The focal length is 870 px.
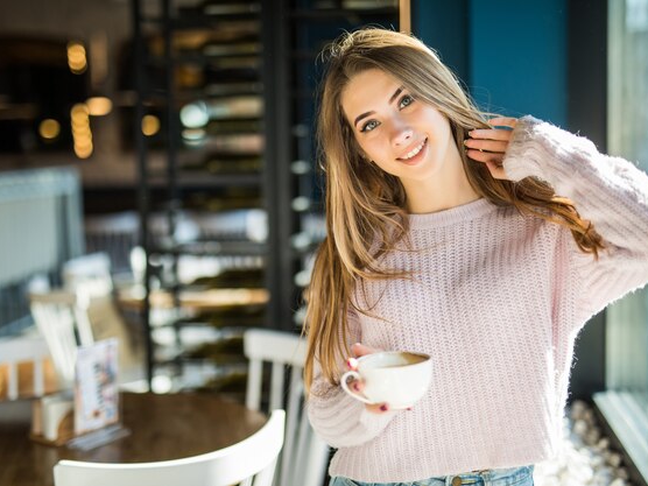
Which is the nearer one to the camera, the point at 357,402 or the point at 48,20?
the point at 357,402

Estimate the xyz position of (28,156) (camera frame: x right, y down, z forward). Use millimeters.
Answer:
(-3583, -1046, 10540)

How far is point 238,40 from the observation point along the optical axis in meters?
3.91

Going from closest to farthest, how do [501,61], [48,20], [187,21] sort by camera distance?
[501,61]
[187,21]
[48,20]

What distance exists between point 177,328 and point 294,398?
147 cm

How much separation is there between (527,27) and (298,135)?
184cm

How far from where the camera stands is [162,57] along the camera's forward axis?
3.84m

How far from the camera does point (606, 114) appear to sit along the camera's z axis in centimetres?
249

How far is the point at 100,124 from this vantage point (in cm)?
1036

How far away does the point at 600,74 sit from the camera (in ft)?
7.80

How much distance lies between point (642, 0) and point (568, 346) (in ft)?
3.84

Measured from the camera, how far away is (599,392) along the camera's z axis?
275 cm

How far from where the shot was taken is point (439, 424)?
4.79 feet

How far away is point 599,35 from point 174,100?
211 cm

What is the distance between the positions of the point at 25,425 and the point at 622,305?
5.71 feet

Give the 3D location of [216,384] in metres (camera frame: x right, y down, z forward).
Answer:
(-0.47, 0.62, 3.82)

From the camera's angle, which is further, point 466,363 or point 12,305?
point 12,305

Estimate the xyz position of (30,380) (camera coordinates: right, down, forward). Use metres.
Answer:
(-1.77, 0.83, 5.24)

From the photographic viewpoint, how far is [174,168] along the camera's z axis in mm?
3935

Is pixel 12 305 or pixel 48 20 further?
pixel 48 20

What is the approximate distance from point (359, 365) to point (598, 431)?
1.58m

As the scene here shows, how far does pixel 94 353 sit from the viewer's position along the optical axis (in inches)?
84.2

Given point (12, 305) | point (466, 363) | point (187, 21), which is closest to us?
point (466, 363)
